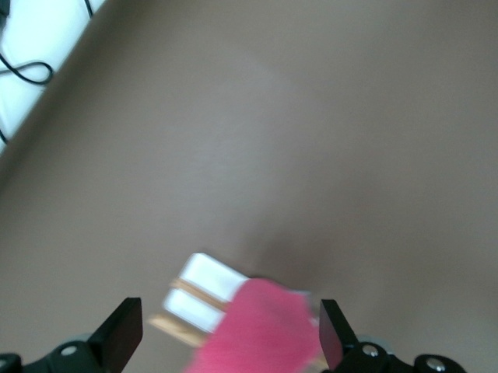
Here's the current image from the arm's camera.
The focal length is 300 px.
What advance is still needed to bring the fingertips level with the cloth seen at (x=267, y=332)? Give it in millimetres.
~209 mm
For the tool to point directly at the cloth seen at (x=267, y=332), does it move up or down in the camera picture?
down
In which lateral direction, left or right, does the cloth seen at (x=267, y=332) sit relative to the gripper?
right
